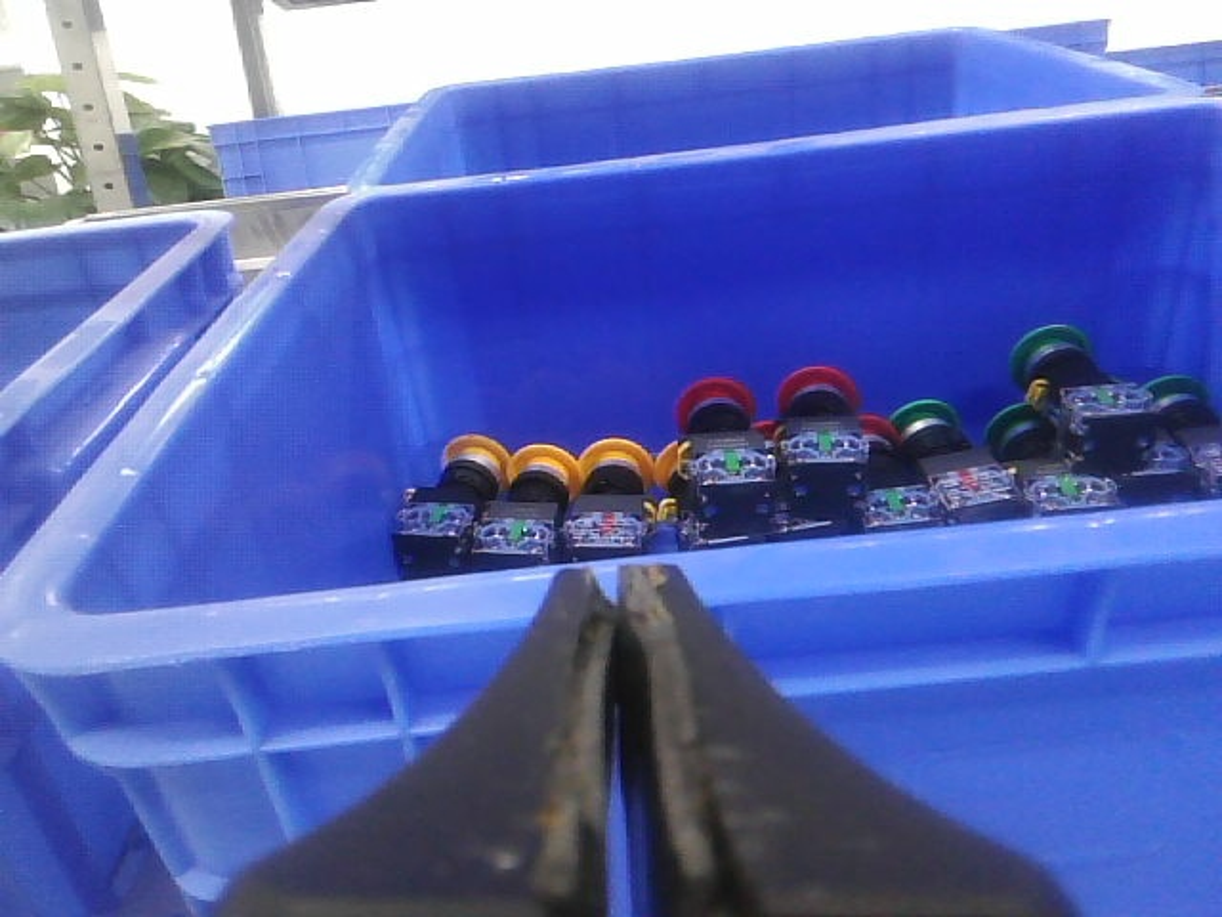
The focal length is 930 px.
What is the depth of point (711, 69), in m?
0.727
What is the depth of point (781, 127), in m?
0.745
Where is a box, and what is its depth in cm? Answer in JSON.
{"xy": [923, 81], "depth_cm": 73.1}
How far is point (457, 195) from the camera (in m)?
0.441
